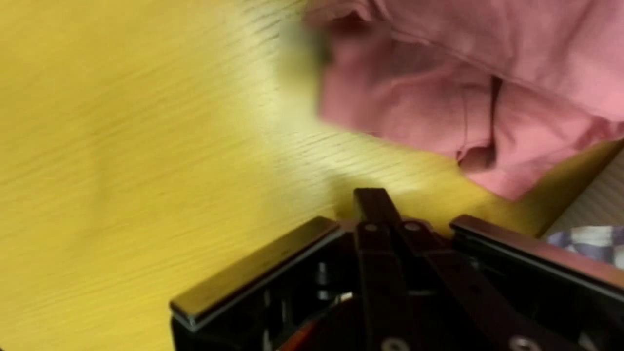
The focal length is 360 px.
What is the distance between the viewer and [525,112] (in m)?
0.210

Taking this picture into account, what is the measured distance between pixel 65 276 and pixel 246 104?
0.215 metres

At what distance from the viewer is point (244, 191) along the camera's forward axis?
0.825 feet

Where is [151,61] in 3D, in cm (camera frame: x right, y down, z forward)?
(-9.4, -6.8, 21.0)

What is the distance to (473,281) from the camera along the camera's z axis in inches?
3.54

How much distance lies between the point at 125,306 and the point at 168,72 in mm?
212

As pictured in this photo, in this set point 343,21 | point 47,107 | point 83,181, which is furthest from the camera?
point 83,181

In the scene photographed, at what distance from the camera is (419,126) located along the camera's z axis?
0.729 ft

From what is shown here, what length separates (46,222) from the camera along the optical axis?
26.5 centimetres

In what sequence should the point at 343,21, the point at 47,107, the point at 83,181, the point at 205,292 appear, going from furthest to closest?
the point at 83,181
the point at 47,107
the point at 343,21
the point at 205,292

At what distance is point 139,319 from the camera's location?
31.5 centimetres

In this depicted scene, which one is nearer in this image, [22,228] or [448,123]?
[448,123]

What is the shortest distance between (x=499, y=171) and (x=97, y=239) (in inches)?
11.60

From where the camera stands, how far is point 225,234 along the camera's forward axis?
269 millimetres

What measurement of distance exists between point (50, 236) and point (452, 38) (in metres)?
0.310

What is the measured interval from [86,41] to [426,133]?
20.8cm

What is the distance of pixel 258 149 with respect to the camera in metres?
0.237

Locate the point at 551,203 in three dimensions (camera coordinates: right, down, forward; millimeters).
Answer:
(168, 18, 252)

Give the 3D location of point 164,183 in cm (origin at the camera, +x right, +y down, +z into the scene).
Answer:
(-10.3, 0.5, 24.9)

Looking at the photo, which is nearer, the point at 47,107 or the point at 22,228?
the point at 47,107

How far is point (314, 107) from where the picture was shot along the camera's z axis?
0.222 metres

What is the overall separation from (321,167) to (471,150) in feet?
0.323

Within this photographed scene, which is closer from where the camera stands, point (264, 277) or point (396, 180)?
point (264, 277)
